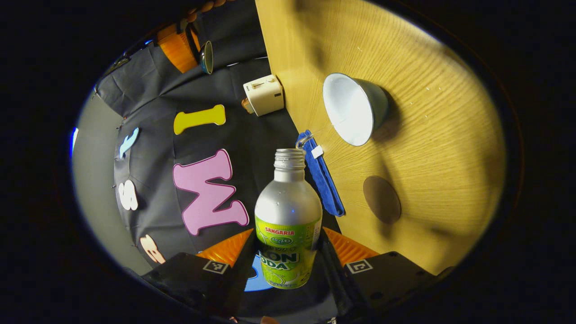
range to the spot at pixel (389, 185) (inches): 6.3
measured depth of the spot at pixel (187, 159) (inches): 21.4
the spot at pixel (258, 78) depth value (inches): 27.3
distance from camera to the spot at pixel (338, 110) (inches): 5.6
